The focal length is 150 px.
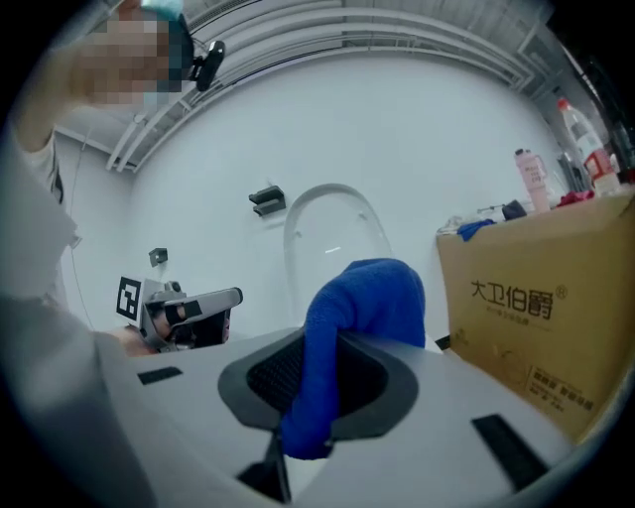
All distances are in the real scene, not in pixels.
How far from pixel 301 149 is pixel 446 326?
52.18 inches

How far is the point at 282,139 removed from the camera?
0.803m

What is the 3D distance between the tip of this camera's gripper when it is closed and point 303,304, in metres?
0.441

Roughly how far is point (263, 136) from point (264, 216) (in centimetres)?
59.7

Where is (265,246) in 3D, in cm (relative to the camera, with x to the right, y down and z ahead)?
(-30.6, -4.4, 79.5)

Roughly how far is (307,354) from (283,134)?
113.6 cm

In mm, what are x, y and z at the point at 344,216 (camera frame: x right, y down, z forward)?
(92, -145, 561)

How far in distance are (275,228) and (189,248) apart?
2.425ft

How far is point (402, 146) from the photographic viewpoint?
0.697 m

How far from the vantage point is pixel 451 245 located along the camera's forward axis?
0.527m

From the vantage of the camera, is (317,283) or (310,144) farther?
(310,144)

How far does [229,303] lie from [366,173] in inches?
32.59

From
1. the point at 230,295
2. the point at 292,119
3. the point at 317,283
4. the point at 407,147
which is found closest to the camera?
the point at 230,295

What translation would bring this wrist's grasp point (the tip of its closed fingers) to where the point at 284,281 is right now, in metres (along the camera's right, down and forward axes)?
(-0.187, 0.090, 0.666)

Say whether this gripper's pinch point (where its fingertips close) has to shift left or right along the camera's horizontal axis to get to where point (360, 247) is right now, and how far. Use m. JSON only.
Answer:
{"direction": "right", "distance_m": 0.150}

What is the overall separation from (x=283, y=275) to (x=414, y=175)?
0.902 m

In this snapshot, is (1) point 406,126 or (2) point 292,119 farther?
(2) point 292,119

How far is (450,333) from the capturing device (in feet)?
1.991

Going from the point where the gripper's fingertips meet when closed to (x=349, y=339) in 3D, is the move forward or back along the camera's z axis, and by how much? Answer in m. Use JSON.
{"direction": "back", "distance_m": 0.024}

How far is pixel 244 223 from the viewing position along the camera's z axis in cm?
82.0

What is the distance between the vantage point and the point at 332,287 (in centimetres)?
10.3

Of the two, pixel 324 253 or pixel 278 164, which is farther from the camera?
pixel 278 164

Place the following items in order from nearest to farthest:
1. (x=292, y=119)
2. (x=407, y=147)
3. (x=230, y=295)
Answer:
(x=230, y=295) → (x=407, y=147) → (x=292, y=119)

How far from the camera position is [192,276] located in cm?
88.0

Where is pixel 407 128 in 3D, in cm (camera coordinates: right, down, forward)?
(54.2, -79.2, 69.3)

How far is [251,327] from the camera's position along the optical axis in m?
0.800

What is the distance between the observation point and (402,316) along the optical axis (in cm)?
10.5
